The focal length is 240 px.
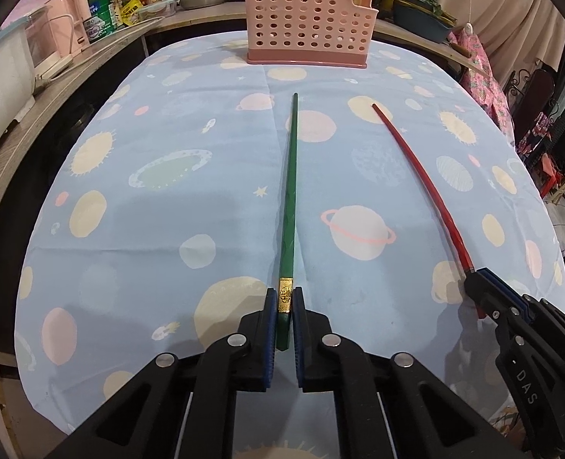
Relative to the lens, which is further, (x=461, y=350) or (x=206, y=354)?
(x=461, y=350)

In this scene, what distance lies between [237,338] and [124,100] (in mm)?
339

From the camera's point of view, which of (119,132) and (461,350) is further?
(119,132)

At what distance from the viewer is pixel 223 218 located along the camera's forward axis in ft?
0.504

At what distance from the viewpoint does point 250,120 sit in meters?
0.203

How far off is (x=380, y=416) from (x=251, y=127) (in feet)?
0.708

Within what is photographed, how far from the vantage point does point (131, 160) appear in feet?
0.588

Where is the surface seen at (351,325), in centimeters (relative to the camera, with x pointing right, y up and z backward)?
(4.0, -5.5, -12.4)

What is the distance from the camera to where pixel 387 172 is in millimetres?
179

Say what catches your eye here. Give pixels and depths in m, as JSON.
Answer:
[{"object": "green chopstick", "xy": [289, 199], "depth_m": 0.160}, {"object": "pale blue cloth", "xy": [149, 223], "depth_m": 0.150}]

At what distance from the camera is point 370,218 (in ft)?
0.517

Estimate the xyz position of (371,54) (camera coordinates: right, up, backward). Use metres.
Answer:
(0.168, 0.333, -0.331)

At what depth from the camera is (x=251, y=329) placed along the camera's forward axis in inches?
3.46

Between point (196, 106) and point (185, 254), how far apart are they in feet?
0.552

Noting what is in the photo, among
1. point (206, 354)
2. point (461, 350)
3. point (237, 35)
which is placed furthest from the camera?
point (237, 35)

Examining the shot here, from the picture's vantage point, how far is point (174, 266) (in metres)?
0.137

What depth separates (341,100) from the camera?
0.745 ft

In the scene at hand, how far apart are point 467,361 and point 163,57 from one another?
0.586 metres
